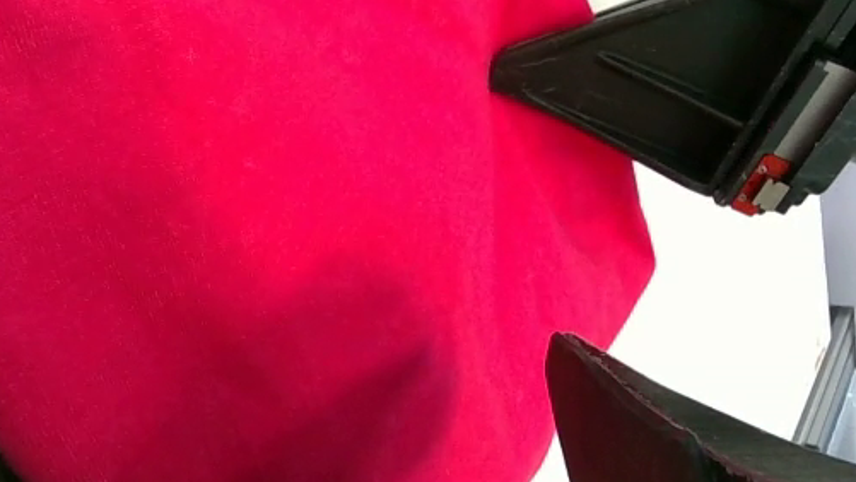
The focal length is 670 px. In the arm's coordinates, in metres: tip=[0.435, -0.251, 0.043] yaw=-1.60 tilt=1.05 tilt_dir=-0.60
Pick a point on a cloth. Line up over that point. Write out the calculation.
Cloth: at (190, 190)
Where the gripper would land: (351, 344)
Error right in the image: about -0.039 m
Error up in the image: about 0.033 m
Image right, in the arm's axes = (cos(yaw), sin(yaw)) = (cos(-1.60), sin(-1.60)) = (-0.029, -1.000)
Image up, in the arm's axes = (-sin(yaw), cos(yaw)) = (1.000, -0.029)
Move = error right * image right + error up * image up = -0.039 * (-0.029, -1.000) + 0.033 * (1.000, -0.029) = (0.034, 0.038) m
Target = tip + move = (0.435, -0.251) + (0.034, 0.038) = (0.469, -0.213) m
Length of the move = sqrt(0.034^2 + 0.038^2) = 0.051 m
Lined up to begin with (within 0.02 m)? 0.051 >= 0.02, so no
